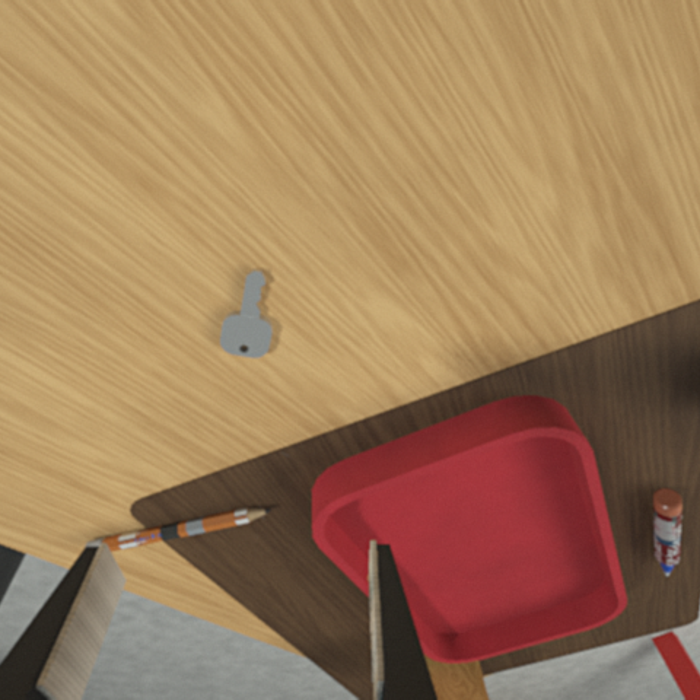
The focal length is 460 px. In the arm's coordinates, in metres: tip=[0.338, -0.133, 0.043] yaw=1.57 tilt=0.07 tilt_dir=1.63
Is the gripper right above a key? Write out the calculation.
Key: pixel (248, 323)
Spot straight below the gripper: (268, 330)
Offset right in the picture ~ -0.007 m
Offset up in the picture ~ 0.004 m
Picture right, in the arm's axes = (cos(yaw), sin(yaw)) = (cos(1.57), sin(1.57)) = (0.001, 1.000)
Picture up, in the arm's axes = (-sin(yaw), cos(yaw)) = (-1.000, 0.001)
Move = offset right * picture right + offset up * picture up = -0.007 * (0.001, 1.000) + 0.004 * (-1.000, 0.001) = (-0.004, -0.007) m
New position = tip + move = (0.338, -0.133) + (-0.004, -0.007) = (0.334, -0.140) m
Distance to move = sqrt((-0.004)**2 + (-0.007)**2) = 0.008 m
Lined up (within 0.02 m)? 0.008 < 0.02, so yes
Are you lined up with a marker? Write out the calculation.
Marker: pixel (667, 527)
Spot straight below the gripper: (268, 330)
Offset right in the picture ~ 0.231 m
Offset up in the picture ~ -0.151 m
Picture right, in the arm's axes = (cos(yaw), sin(yaw)) = (cos(1.57), sin(1.57)) = (0.001, 1.000)
Picture up, in the arm's axes = (-sin(yaw), cos(yaw)) = (-1.000, 0.001)
Move = offset right * picture right + offset up * picture up = 0.231 * (0.001, 1.000) + (-0.151) * (-1.000, 0.001) = (0.151, 0.231) m
New position = tip + move = (0.338, -0.133) + (0.151, 0.231) = (0.489, 0.098) m
Distance to move = sqrt(0.151**2 + 0.231**2) = 0.276 m
Lined up (within 0.02 m)? 0.276 >= 0.02, so no
